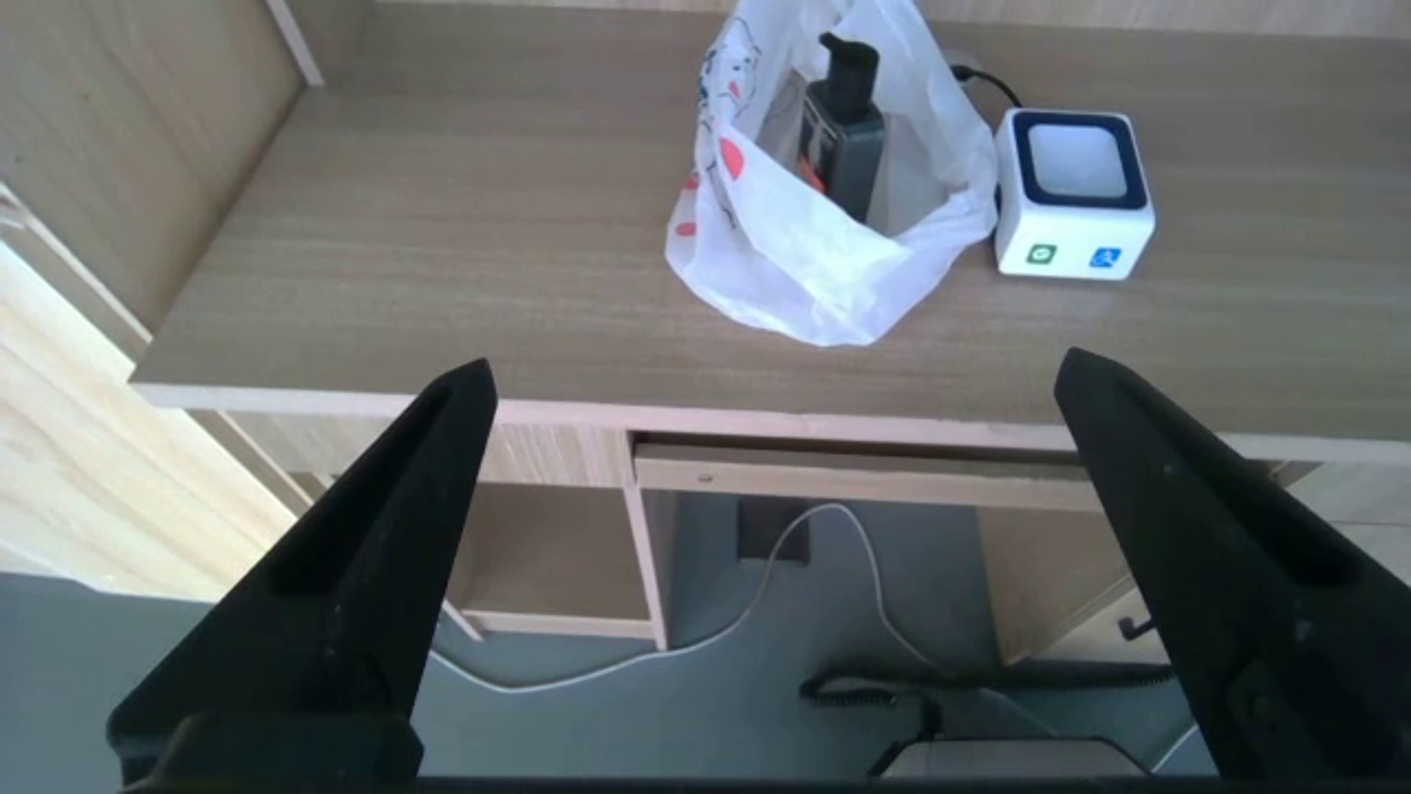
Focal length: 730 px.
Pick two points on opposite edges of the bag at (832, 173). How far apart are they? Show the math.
Physical size ≈ 20.4 cm
Opposite edges: (691, 173), (995, 173)
Apparent size = 995 - 691 = 304 px
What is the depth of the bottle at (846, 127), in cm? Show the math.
Physical size ≈ 5.5 cm
Opposite edges: (804, 124), (883, 131)
Apparent size = √((883 - 804)² + (131 - 124)²) = 79 px
Distance from the camera = focal length × physical size / apparent size = 730 × 5.5 / 79 = 50.8 cm
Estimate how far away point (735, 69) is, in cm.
45.9
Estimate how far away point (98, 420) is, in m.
0.595
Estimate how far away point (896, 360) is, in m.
0.483
